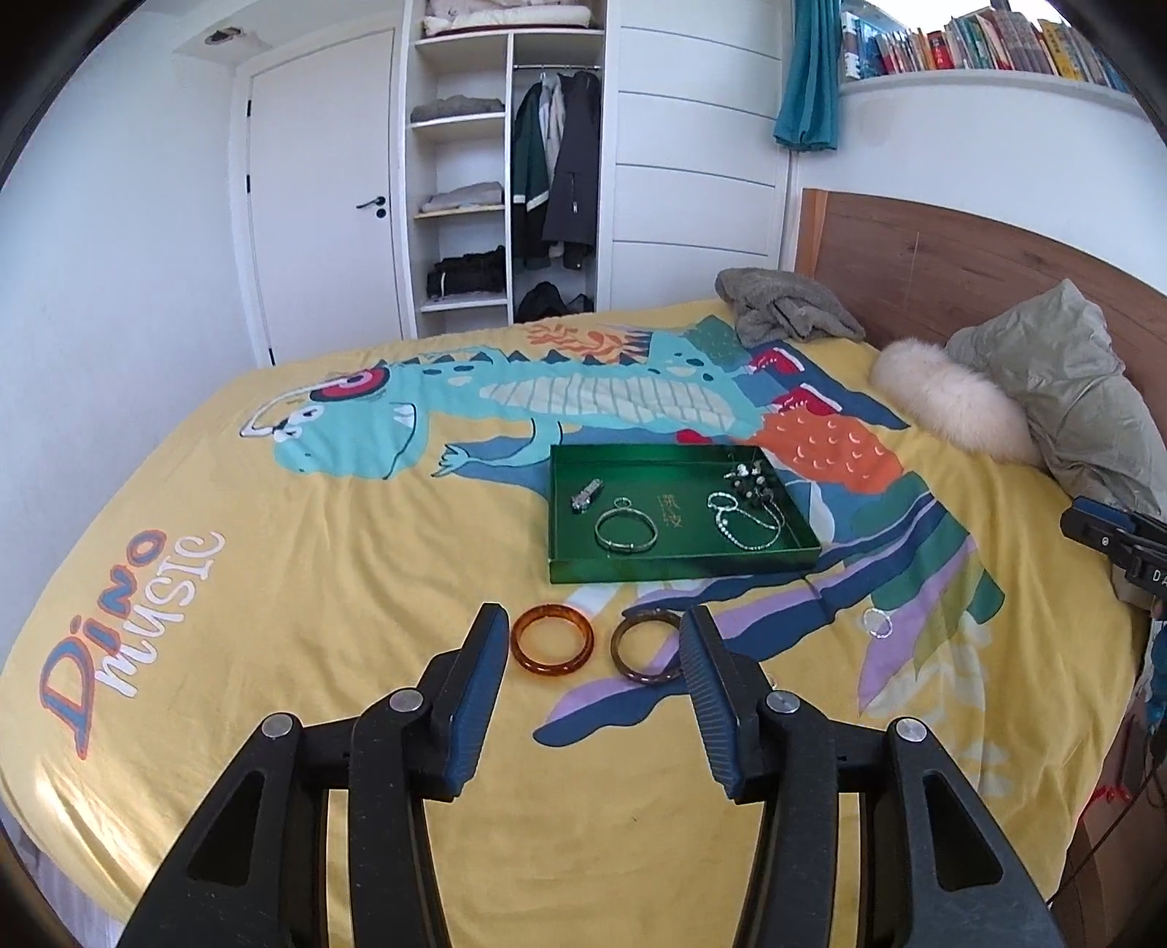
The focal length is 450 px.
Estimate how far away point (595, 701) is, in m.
0.344
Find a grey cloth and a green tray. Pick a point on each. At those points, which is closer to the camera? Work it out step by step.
Grey cloth: pixel (788, 302), depth: about 85.4 cm
Green tray: pixel (642, 569), depth: about 44.2 cm
Compare the depths: 44.2 < 85.4
Answer: green tray
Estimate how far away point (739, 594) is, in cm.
43.7
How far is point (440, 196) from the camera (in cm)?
145.9
